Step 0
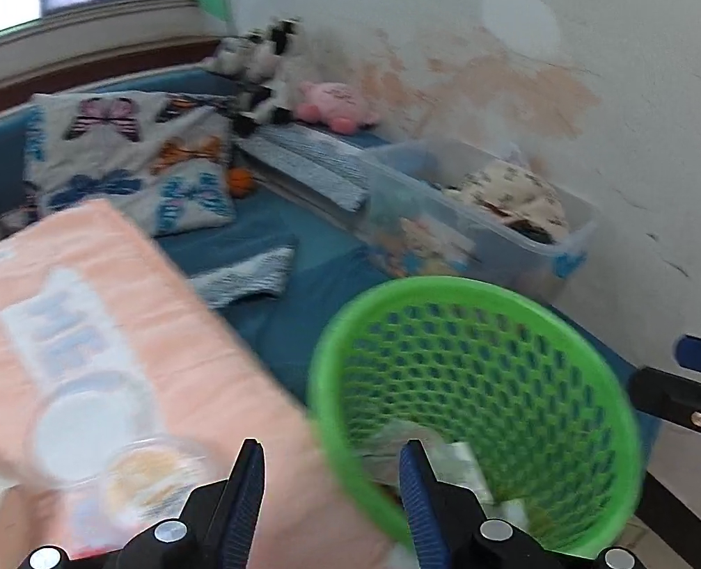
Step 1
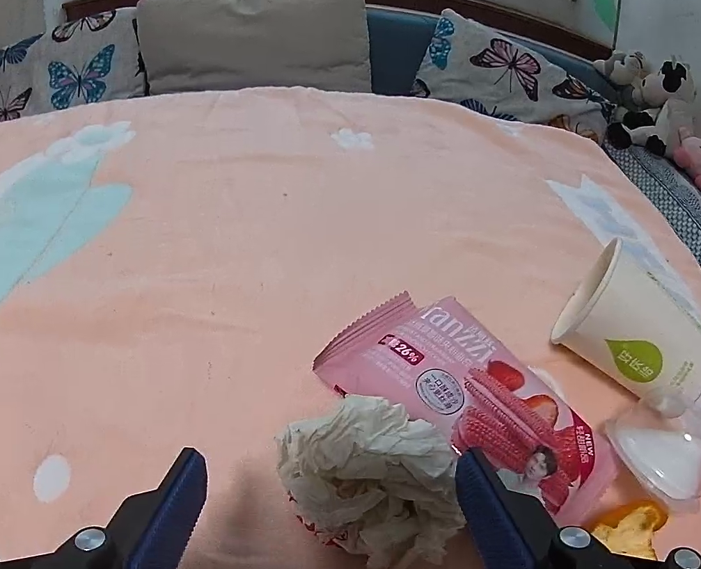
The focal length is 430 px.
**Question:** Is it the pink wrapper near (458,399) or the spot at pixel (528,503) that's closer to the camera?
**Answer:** Closer: the spot at pixel (528,503)

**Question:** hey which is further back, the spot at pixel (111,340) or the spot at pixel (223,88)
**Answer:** The spot at pixel (223,88) sits farther back.

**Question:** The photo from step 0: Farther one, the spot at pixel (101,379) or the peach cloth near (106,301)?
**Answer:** I think the peach cloth near (106,301).

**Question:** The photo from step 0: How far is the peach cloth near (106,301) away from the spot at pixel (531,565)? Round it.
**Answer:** I get 37 centimetres.

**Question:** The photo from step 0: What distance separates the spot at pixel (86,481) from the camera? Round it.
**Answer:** About 20 centimetres from the camera.

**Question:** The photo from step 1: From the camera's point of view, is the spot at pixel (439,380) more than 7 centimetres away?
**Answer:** Yes

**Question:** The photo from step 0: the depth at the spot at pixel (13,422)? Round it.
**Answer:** Estimated at 22 centimetres.

